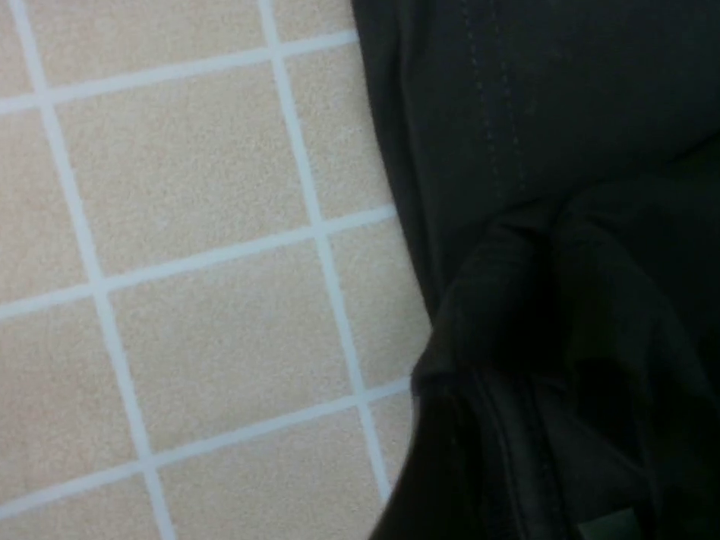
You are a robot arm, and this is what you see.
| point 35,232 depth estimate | 5.2in. |
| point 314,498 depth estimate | 5.8in. |
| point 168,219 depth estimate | 5.4in. |
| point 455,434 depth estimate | 4.0in. |
